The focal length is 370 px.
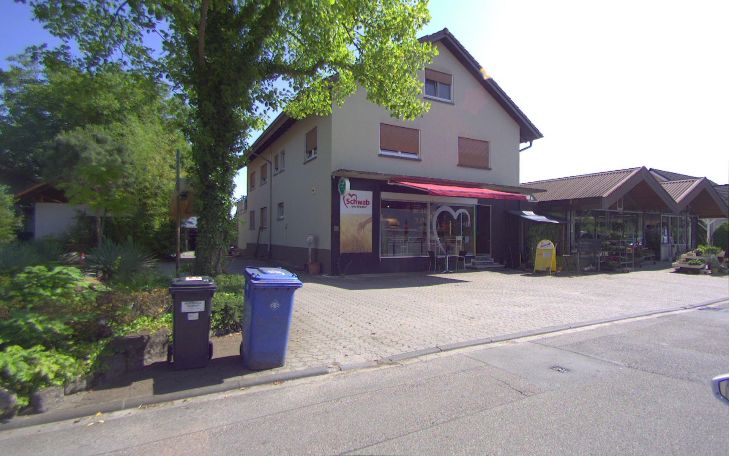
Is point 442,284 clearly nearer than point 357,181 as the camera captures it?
Yes

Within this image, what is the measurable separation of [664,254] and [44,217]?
32452mm

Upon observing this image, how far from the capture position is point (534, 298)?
9423 mm

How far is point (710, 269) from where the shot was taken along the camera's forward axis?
16624mm

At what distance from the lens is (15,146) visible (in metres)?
21.5

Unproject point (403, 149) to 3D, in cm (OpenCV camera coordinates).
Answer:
(150, -321, 1548)

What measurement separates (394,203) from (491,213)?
5.62 meters

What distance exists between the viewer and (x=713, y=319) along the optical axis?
7.01m

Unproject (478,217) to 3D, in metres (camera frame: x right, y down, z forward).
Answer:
(5.37, -0.62, 18.03)

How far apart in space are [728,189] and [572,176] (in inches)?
1110

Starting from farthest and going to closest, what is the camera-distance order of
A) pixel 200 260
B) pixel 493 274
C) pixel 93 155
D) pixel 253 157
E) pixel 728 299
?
pixel 253 157, pixel 93 155, pixel 493 274, pixel 728 299, pixel 200 260

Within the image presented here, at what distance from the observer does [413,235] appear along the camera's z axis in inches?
730

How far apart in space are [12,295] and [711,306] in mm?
12643

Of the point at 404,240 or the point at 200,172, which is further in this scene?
the point at 404,240

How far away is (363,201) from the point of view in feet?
46.9

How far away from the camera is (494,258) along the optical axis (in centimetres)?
1773

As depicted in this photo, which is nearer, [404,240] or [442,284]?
[442,284]

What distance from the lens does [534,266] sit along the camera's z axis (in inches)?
612

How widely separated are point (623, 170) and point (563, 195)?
3.03 m

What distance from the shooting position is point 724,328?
6.36 m

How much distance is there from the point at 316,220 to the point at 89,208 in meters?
8.68

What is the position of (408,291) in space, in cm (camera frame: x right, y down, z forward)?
(112, 157, 1007)

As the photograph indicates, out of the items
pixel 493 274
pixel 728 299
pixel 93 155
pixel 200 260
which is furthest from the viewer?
pixel 93 155
